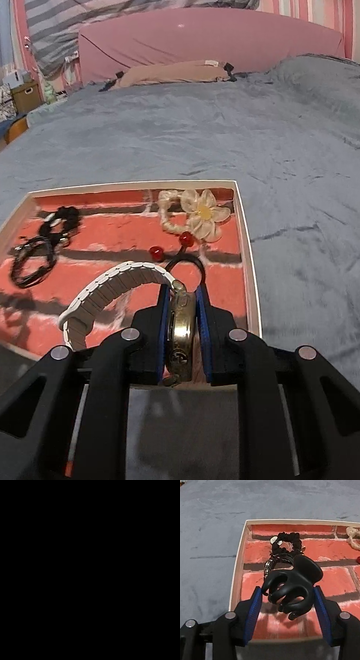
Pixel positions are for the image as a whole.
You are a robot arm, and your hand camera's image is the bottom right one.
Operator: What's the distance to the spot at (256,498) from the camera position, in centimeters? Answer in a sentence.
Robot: In camera coordinates, the spot at (256,498) has a depth of 42.4 cm.
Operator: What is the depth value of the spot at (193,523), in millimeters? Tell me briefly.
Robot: The spot at (193,523) sits 341 mm from the camera.
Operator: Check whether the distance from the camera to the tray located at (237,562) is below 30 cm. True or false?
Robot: True
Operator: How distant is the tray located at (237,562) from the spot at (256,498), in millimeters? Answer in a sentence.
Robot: A string stretched from the spot at (256,498) to the tray located at (237,562) would measure 303 mm.
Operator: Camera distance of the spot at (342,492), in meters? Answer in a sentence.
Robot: The distance between the lens and the spot at (342,492) is 0.488 m.
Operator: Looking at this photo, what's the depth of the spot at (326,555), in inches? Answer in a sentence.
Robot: The camera is separated from the spot at (326,555) by 10.4 in.
